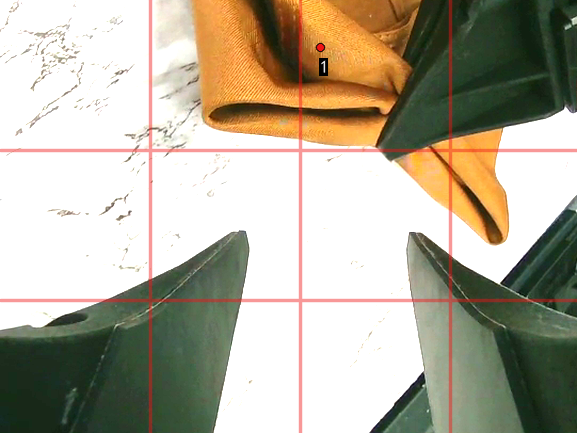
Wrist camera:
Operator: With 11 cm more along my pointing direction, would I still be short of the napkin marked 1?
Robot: no
